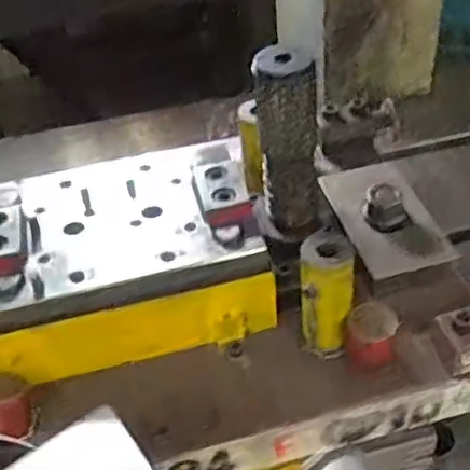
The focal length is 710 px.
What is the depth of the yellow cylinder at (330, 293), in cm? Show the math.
Opposite edges: (327, 229), (327, 358)
Real span ≈ 10.1 cm
Span in the image = 358 − 229 = 129 px
Depth = focal length × real span / span in the image = 710 × 10.1 / 129 = 55.6 cm
